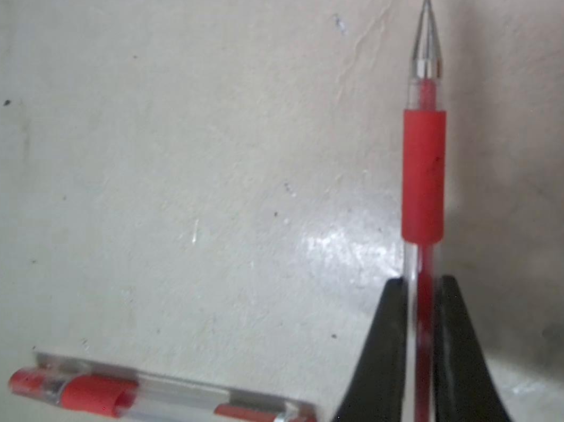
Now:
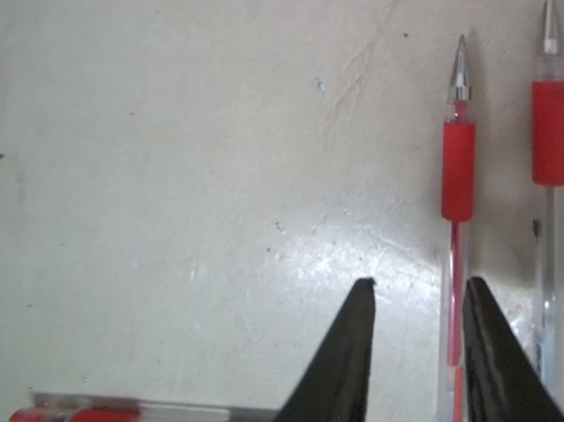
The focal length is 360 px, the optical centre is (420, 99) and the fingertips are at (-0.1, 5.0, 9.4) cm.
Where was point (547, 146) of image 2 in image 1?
out of view
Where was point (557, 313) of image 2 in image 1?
out of view
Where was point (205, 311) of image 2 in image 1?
[207, 279]
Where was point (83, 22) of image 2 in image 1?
out of view
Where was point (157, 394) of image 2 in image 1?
[156, 366]
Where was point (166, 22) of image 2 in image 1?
out of view
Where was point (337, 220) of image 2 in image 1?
[354, 183]
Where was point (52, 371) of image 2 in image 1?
[54, 332]
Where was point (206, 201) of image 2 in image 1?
[210, 156]
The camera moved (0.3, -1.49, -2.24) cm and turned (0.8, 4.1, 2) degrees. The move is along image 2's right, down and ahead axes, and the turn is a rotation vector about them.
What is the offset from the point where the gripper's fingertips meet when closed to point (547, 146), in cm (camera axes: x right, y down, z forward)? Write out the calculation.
Match in image 1: out of view, so can't triangulate
Estimated depth ≈ 10.7 cm
Right of the camera = (x − centre x) × depth / focal length = (547 − 420) × 10.7 / 360 = 3.8 cm
Down from the camera = (y − centre y) × depth / focal length = (146 − 99) × 10.7 / 360 = 1.4 cm
Offset = (right, down, depth) − fingertips = (3.8, 1.4, 10.7) − (-0.1, 5.0, 9.4) = (3.9, -3.6, 1.3) cm
If I closed now, would that point be between the fingertips? no
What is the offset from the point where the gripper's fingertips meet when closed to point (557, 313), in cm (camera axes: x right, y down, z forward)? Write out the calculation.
Match in image 1: out of view, so can't triangulate
Estimated depth ≈ 11.8 cm
Right of the camera ≈ 4.5 cm
Down from the camera ≈ 6.6 cm
Offset = (right, down, depth) − fingertips = (4.5, 6.6, 11.8) − (-0.1, 5.0, 9.4) = (4.6, 1.6, 2.4) cm
If I closed now, would that point be between the fingertips? no
